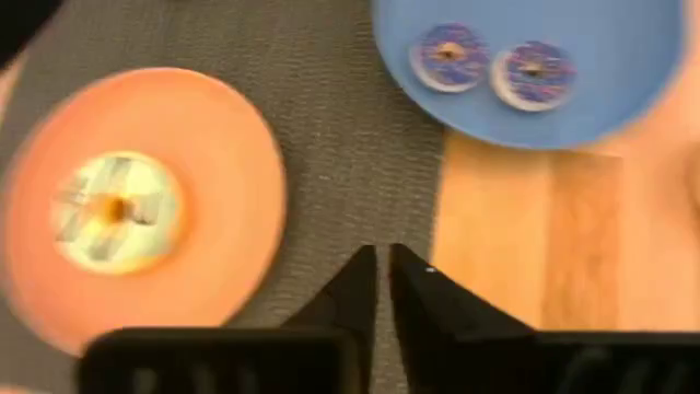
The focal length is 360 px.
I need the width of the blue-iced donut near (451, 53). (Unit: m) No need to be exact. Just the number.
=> 0.05
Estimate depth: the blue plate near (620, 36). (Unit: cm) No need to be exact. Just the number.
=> 23
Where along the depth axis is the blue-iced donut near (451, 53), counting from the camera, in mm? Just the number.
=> 222
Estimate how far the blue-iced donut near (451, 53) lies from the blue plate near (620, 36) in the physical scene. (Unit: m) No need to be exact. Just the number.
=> 0.11
